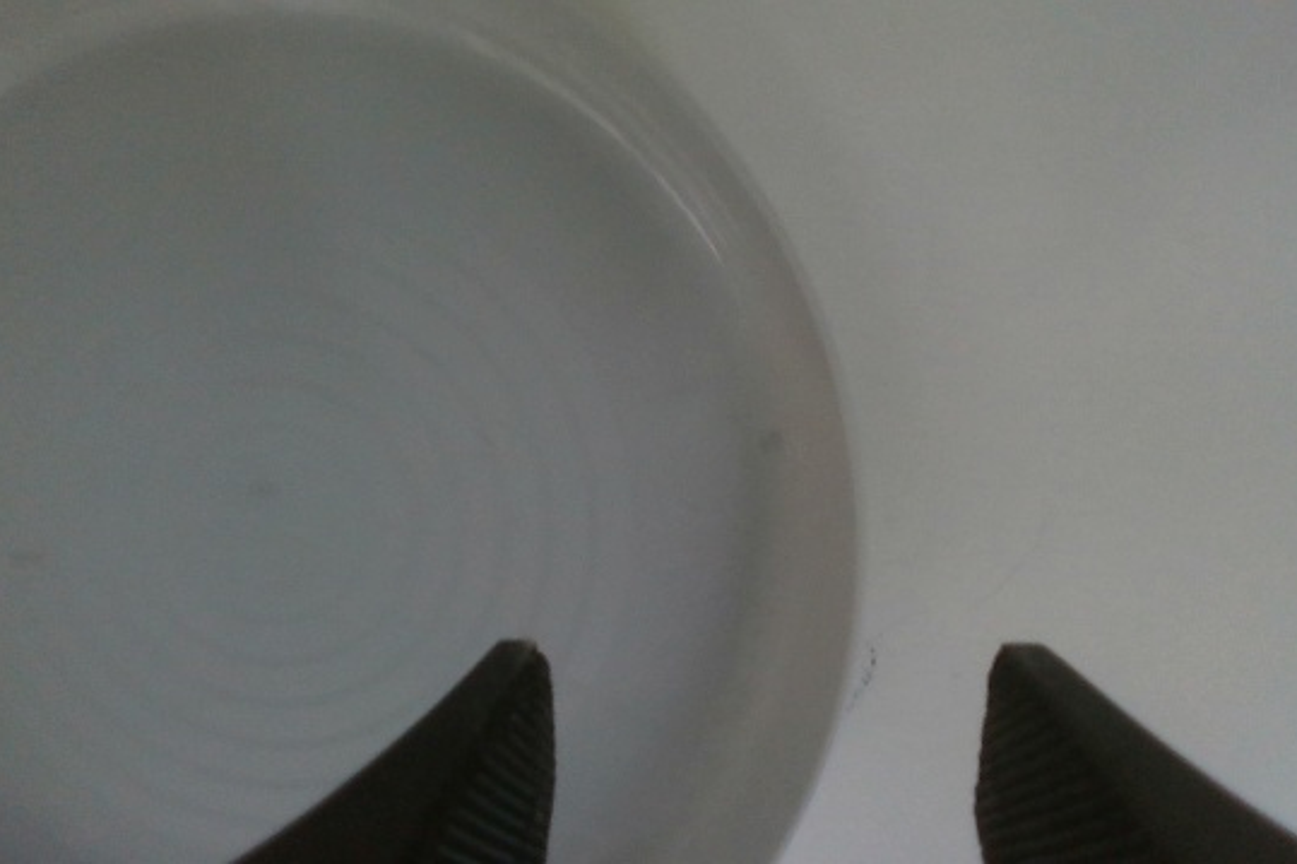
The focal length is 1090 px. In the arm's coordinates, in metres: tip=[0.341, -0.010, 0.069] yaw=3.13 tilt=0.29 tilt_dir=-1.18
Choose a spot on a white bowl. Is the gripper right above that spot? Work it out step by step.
White bowl: pixel (388, 395)
Going straight down, the gripper lands at: (789, 600)
Offset right in the picture ≈ -0.065 m
Offset up in the picture ≈ 0.031 m
Picture right, in the arm's axes = (cos(yaw), sin(yaw)) = (cos(3.13), sin(3.13)) = (-1.000, 0.012)
Picture up, in the arm's axes = (-sin(yaw), cos(yaw)) = (-0.012, -1.000)
Move = offset right * picture right + offset up * picture up = -0.065 * (-1.000, 0.012) + 0.031 * (-0.012, -1.000) = (0.065, -0.032) m
New position = tip + move = (0.341, -0.010) + (0.065, -0.032) = (0.406, -0.042) m
Distance to move = sqrt(0.065^2 + (-0.032)^2) = 0.072 m
Lined up (within 0.02 m)? 0.072 >= 0.02, so no
